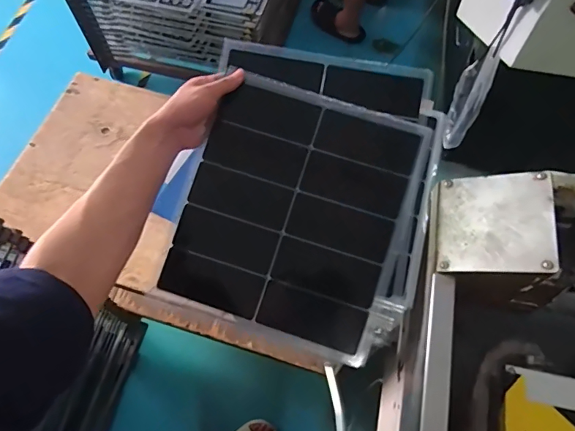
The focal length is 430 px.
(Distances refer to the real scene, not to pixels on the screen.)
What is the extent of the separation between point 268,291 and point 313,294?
0.193ft

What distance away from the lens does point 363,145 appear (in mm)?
748

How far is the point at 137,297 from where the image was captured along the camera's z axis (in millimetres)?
1218

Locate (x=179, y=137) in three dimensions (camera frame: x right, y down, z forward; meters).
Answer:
(-0.137, -0.099, 0.548)

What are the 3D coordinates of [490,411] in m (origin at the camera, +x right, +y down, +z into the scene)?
(0.262, 0.253, 0.545)

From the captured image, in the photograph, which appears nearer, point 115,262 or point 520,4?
point 115,262

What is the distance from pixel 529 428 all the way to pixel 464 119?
917 millimetres

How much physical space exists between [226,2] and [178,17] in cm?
18.0

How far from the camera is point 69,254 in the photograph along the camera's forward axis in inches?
16.52

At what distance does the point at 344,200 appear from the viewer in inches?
22.20

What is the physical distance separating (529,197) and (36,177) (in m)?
1.03

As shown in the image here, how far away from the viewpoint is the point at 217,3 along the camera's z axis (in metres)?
1.46

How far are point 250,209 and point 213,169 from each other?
75mm

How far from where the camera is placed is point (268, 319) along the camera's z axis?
555 millimetres

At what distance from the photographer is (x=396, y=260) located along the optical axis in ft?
1.80

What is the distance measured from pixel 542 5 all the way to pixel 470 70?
0.838 feet

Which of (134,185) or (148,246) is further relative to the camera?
(148,246)

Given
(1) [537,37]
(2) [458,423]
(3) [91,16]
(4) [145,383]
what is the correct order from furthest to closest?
1. (3) [91,16]
2. (4) [145,383]
3. (1) [537,37]
4. (2) [458,423]

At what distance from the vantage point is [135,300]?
48.18 inches

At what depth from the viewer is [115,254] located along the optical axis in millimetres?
447

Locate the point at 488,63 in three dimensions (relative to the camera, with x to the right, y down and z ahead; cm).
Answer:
(49.8, -37.7, 105.4)

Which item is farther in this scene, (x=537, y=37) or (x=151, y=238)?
(x=537, y=37)

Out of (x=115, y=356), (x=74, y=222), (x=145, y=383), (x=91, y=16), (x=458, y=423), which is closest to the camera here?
(x=74, y=222)
